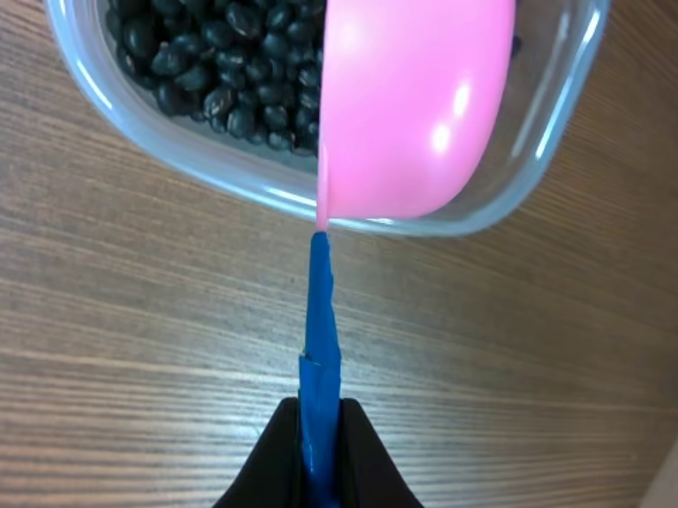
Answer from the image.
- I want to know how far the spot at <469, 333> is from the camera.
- 288 millimeters.
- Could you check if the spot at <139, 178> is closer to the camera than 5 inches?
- No.
